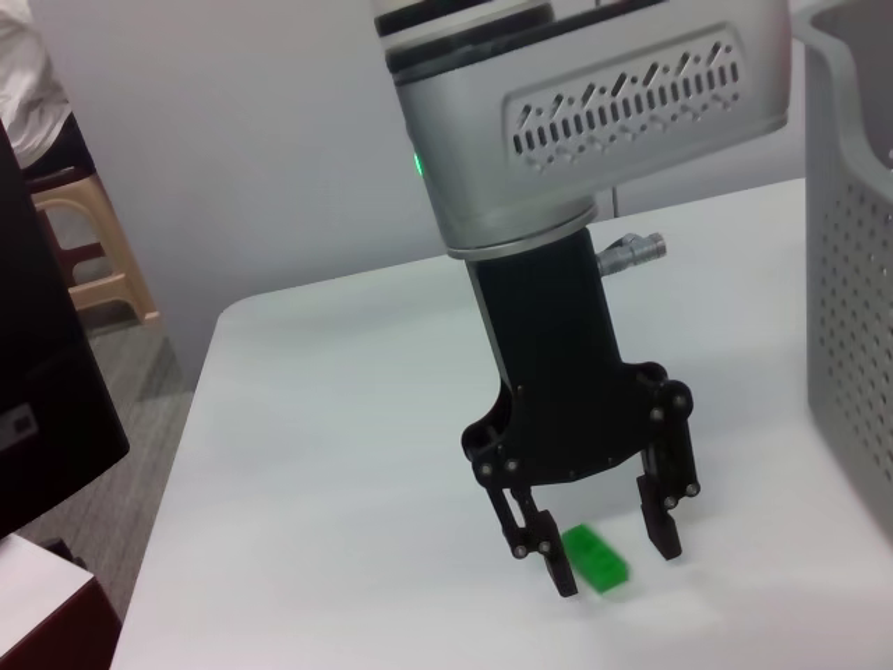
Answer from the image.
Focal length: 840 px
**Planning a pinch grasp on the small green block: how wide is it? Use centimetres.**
1.8 centimetres

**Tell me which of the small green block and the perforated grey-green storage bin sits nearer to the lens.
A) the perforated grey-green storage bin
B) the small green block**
A)

